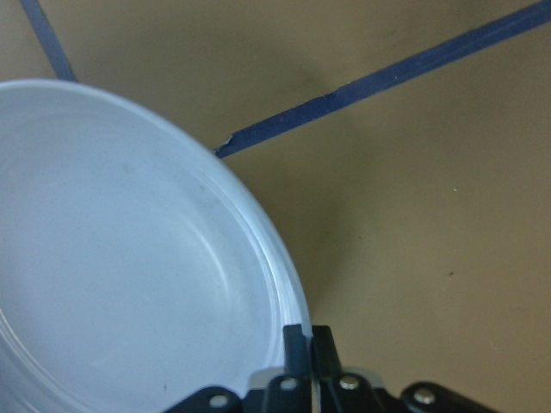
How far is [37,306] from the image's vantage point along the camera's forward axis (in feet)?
0.655

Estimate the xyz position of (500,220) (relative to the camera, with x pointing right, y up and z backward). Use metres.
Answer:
(0.115, -0.007, -0.206)

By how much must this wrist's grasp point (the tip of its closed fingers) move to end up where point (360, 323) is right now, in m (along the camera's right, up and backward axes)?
(0.036, -0.010, -0.071)

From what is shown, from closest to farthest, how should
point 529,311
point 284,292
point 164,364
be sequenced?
point 284,292
point 164,364
point 529,311

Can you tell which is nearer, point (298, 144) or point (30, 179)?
point (30, 179)

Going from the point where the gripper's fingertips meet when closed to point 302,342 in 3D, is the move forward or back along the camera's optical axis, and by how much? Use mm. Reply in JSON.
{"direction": "back", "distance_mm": 18}

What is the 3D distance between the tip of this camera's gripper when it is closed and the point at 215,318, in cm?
4.8

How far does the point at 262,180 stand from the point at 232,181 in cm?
4.6

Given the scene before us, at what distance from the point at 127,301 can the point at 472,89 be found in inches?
7.72

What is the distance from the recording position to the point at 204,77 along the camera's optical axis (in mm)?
205

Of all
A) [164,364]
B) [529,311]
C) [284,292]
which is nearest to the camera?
[284,292]

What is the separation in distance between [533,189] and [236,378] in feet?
0.568

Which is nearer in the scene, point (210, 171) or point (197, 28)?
point (210, 171)

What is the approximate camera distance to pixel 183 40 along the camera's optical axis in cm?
20.2

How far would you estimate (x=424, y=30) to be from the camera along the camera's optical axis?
0.615 ft

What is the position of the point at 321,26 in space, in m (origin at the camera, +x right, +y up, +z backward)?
(0.021, 0.087, -0.192)

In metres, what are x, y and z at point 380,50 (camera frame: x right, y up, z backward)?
(0.049, 0.075, -0.192)

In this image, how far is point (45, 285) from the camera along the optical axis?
7.76 inches

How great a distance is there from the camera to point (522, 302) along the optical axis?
8.50 inches

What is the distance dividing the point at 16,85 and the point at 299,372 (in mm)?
143

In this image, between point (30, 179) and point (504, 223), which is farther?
point (504, 223)

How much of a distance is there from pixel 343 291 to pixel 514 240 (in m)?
0.093

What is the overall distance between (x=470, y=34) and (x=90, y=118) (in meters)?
0.173

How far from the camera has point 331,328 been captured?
234mm

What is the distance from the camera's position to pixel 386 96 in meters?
0.197

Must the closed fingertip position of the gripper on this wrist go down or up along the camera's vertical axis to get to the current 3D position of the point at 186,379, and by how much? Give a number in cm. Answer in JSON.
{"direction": "down", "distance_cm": 2.8}

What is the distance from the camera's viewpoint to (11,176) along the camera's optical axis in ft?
0.585
